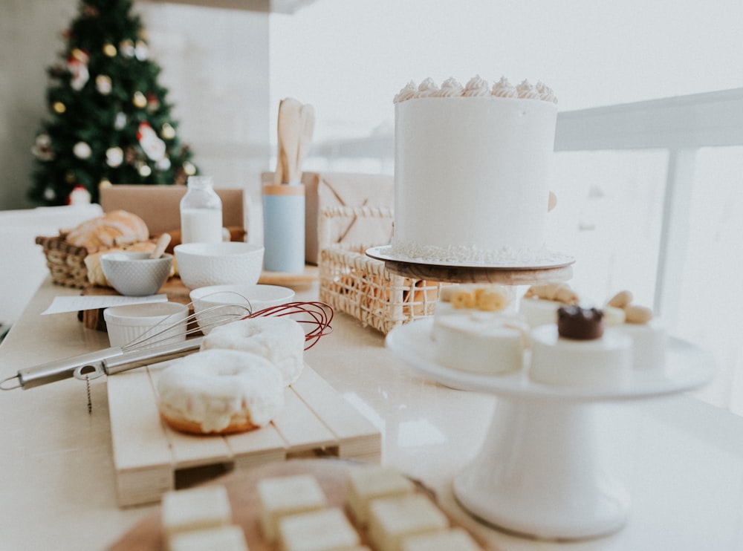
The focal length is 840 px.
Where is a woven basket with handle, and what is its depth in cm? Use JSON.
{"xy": [368, 276], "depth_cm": 99.5}
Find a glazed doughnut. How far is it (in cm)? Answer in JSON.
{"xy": [220, 393], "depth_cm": 62.8}
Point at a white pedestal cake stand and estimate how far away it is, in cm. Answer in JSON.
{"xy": [547, 440], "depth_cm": 58.3}
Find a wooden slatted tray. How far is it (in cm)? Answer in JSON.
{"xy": [221, 454], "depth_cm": 61.4}
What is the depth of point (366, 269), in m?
0.99
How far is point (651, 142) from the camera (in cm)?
129.1
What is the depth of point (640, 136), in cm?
131.5
